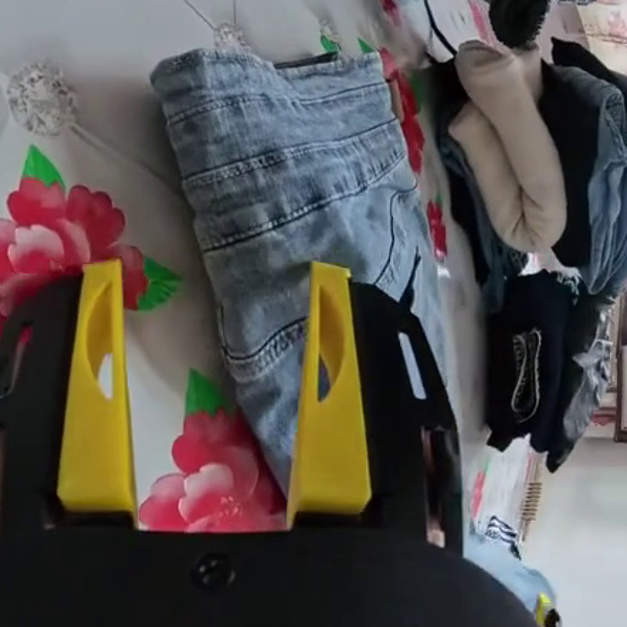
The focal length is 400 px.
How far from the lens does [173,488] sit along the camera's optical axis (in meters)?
0.221

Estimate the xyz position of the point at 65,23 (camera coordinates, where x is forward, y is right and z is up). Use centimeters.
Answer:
(14.4, -12.3, 15.1)

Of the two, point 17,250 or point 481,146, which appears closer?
point 17,250

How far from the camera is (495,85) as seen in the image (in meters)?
0.466

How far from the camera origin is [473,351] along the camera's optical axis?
2.458ft

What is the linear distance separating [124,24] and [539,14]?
0.611 m

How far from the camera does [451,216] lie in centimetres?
64.1

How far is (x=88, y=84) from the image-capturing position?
0.160 meters

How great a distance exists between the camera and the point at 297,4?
0.311 metres

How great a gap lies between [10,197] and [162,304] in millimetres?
98

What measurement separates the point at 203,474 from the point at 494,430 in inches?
31.08

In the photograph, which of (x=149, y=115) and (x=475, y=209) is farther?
(x=475, y=209)

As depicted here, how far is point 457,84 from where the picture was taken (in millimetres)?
591

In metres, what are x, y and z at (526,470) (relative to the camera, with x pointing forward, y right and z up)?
(1.890, 1.127, -0.814)

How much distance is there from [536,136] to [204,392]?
0.564m

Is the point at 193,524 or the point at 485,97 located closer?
the point at 193,524

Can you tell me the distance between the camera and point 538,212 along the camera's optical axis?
23.05 inches

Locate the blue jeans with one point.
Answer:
(288, 196)
